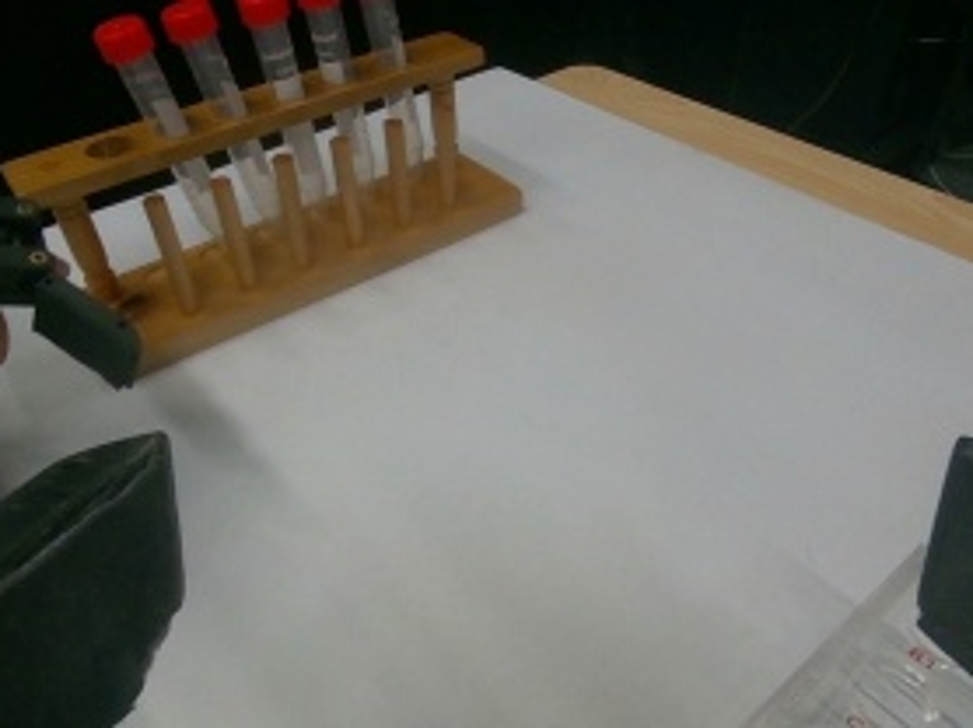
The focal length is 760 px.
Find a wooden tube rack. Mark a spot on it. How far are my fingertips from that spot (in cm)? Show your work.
Where the fingertips would meet: at (531, 463), depth ≈ 11.2 cm
Wooden tube rack: at (229, 285), depth ≈ 37.7 cm
Ahead = object depth - fingertip depth = 37.7 - 11.2 = 26.5 cm
Right of the fingertips ≈ -12.9 cm
Down from the fingertips ≈ -7.3 cm
Distance = √(ahead² + right² + down²) = √(26.5² + (-12.9)² + (-7.3)²) = 30.4 cm
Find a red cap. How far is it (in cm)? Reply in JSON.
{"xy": [124, 40], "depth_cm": 29.8}
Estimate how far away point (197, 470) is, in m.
0.310
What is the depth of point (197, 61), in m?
0.333
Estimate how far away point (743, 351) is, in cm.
34.8
